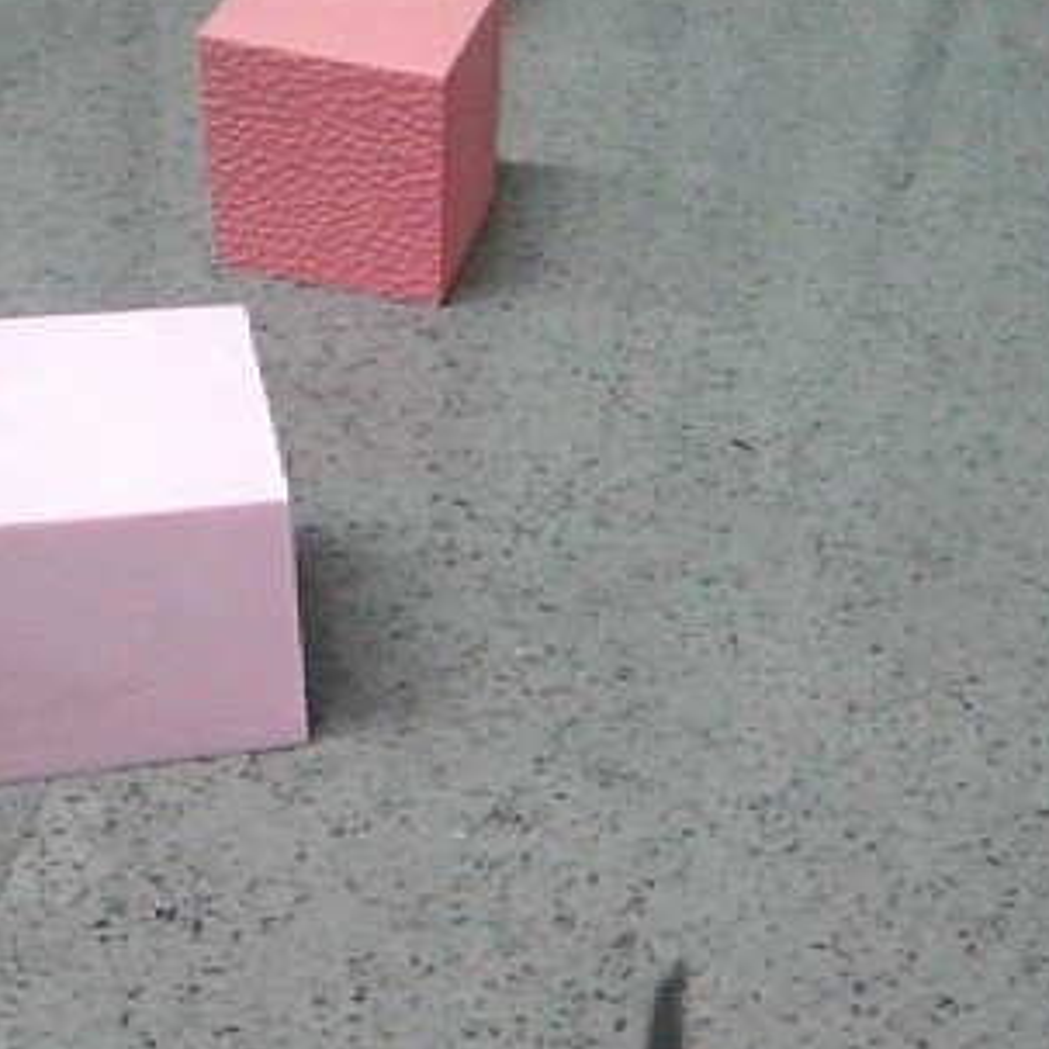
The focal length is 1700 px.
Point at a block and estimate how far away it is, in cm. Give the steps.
Position in the image: (88, 472)
Opposite edges: (68, 316), (118, 767)
Apparent size = sqrt((118 - 68)**2 + (767 - 316)**2) = 454 px
Actual size ~ 8.3 cm
Distance from the camera = focal length * actual size / apparent size = 1700 * 8.3 / 454 = 31.1 cm
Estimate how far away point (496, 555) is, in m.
0.37
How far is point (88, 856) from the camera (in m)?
0.30
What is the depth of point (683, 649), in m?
0.36
